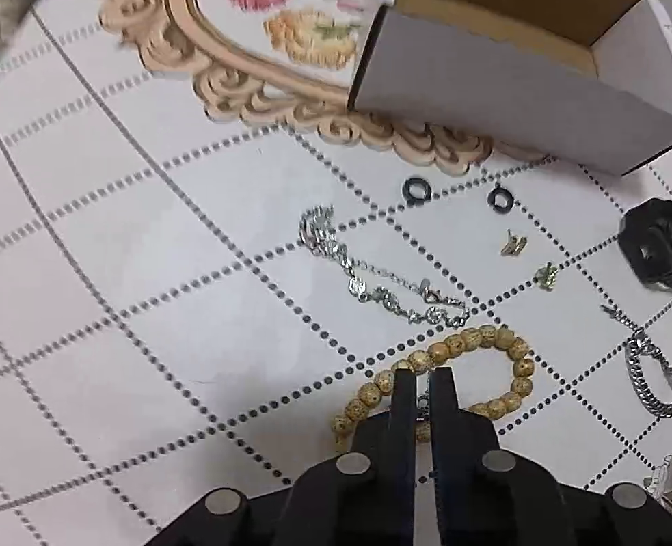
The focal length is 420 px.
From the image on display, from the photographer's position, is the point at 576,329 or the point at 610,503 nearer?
the point at 610,503

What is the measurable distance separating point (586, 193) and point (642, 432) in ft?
0.48

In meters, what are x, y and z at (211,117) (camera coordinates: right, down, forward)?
(-0.062, -0.073, 0.186)

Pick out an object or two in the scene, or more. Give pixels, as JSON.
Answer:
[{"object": "wooden bead bracelet", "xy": [485, 338]}, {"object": "thin silver bracelet", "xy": [376, 278]}]

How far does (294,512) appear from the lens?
0.210 ft

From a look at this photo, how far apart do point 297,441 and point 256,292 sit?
6.3cm

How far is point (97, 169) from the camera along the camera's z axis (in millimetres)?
173

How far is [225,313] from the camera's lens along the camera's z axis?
16.8 centimetres

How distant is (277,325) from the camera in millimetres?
170

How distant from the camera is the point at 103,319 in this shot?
0.16 meters

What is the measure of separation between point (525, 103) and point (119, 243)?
0.637ft

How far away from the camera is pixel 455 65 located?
15.5 cm

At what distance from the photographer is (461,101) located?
7.05 inches

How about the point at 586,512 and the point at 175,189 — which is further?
the point at 175,189

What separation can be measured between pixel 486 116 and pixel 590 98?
0.174ft

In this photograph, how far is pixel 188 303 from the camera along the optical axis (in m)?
0.17

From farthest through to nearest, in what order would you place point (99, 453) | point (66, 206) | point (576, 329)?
point (576, 329), point (66, 206), point (99, 453)

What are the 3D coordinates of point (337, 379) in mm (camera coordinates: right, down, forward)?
(0, 43, 169)
